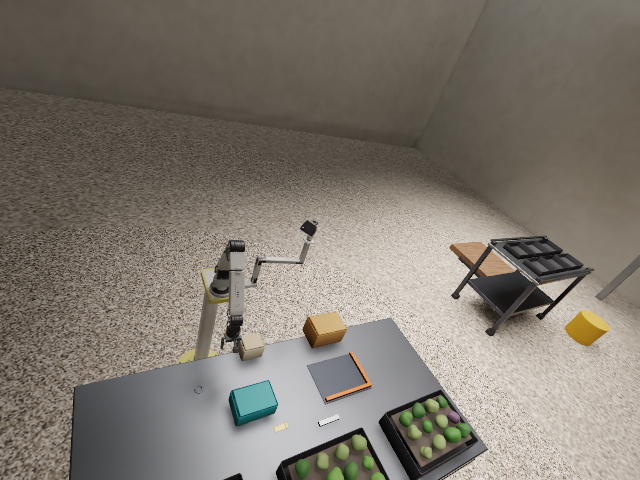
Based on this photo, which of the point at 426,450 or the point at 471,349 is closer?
the point at 426,450

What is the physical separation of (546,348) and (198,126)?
6.615 metres

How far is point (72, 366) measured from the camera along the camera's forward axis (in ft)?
7.683

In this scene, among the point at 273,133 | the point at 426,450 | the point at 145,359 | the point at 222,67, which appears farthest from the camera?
the point at 273,133

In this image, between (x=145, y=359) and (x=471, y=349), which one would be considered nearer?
(x=145, y=359)

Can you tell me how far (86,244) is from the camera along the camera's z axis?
325.3cm

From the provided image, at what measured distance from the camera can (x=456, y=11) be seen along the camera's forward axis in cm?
783.9

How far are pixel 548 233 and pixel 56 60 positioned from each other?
9.579 meters

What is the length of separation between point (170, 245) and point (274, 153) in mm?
3439

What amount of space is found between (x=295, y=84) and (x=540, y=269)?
19.369 ft

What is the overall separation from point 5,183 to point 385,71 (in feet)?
24.484

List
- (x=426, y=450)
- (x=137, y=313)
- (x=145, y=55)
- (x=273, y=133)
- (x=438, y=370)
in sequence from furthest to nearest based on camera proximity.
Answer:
(x=273, y=133), (x=145, y=55), (x=438, y=370), (x=137, y=313), (x=426, y=450)

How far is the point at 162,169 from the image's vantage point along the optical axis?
15.648 feet

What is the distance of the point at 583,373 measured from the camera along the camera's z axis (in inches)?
157.44

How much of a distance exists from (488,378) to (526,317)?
1.609 meters

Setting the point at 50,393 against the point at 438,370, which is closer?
the point at 50,393

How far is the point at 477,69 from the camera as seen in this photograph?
8.279 m

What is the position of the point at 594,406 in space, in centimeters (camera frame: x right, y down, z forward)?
(295.8, 179.4, 360.9)

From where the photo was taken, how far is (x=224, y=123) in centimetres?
693.5

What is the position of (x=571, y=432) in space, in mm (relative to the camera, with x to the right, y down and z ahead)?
(2424, 1856, 3228)

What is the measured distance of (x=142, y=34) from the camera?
5588 mm

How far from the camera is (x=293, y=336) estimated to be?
3.130 metres

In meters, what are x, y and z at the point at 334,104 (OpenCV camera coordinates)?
(0.345, -3.225, 7.970)
